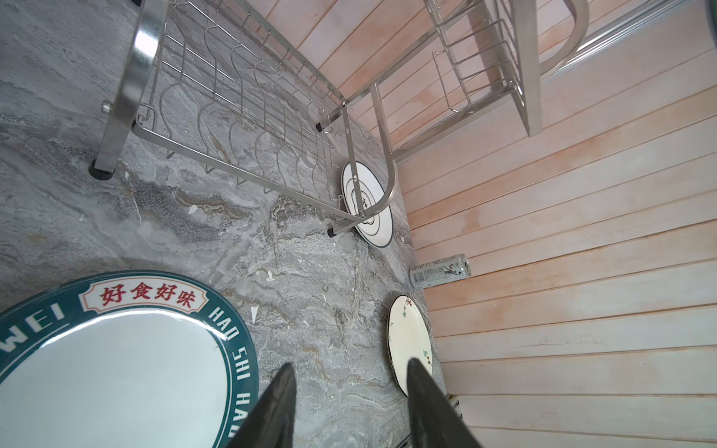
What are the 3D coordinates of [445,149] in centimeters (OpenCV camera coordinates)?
(31.4, -25.6, 84.0)

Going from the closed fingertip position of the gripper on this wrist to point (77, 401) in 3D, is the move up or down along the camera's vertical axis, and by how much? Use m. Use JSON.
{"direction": "down", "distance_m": 0.063}

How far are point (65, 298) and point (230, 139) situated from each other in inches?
9.50

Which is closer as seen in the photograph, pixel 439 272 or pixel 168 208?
pixel 168 208

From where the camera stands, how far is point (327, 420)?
0.340 meters

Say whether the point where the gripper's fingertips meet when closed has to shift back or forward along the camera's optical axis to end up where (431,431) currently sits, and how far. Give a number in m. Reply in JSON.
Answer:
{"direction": "back", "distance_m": 0.028}

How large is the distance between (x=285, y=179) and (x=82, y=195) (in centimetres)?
24.1

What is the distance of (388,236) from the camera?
0.612 metres

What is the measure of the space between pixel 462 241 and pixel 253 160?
63.1 centimetres

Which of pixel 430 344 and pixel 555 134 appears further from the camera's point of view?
pixel 555 134

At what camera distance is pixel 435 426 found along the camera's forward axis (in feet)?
0.211

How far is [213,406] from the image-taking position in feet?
0.796

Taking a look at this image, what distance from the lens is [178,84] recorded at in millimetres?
317

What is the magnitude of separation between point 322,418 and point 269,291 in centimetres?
17.4

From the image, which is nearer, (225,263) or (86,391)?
(86,391)

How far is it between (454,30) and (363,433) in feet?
2.545

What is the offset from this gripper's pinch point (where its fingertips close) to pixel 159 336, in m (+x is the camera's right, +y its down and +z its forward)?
(-0.172, 0.038, 0.132)

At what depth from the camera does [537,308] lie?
62.9 cm

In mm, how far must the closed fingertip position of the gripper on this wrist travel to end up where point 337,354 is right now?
324

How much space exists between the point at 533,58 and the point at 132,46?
273 millimetres

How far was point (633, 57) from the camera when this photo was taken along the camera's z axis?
596 millimetres

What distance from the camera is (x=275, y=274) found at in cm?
34.5

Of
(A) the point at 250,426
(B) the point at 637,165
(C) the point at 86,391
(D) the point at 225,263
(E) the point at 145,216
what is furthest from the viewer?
(B) the point at 637,165

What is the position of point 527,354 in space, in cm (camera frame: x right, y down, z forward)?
(43.8, 28.8, 62.6)

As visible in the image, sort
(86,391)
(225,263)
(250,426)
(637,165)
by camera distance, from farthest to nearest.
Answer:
(637,165) > (225,263) > (86,391) > (250,426)

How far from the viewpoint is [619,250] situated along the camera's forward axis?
22.14 inches

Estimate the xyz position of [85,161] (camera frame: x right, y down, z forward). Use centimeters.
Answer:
(-23.7, -5.8, 22.3)
